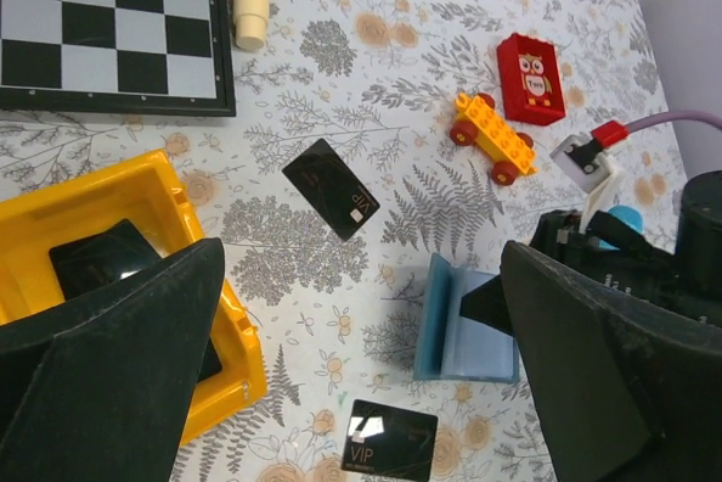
### After a 100 millimetres push forward along its pointing axis, is the end effector still shy of the black card at pixel (x=319, y=172)?
a) No b) Yes
b

### the depth at the yellow tray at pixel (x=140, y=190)?
a) 622 millimetres b) 330 millimetres c) 175 millimetres
b

### Am I to the right of the yellow tray, meaning I should slide left?
a) No b) Yes
b

### gripper has to go left to reach the black card at pixel (x=319, y=172)?
a) No b) Yes
b

